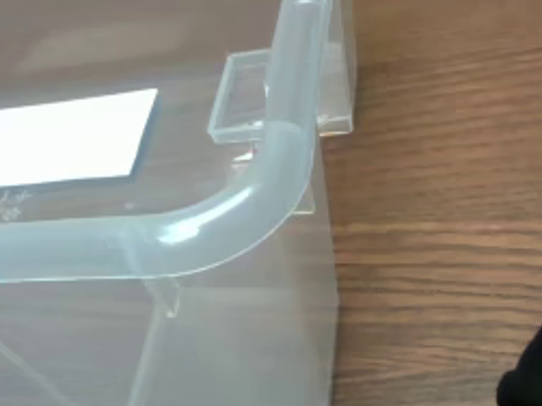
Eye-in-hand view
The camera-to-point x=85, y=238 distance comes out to 148 mm.
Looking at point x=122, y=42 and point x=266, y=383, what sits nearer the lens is point x=266, y=383.
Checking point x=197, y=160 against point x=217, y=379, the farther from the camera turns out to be point x=197, y=160.
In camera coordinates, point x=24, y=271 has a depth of 151 mm.
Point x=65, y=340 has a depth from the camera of 195 mm.
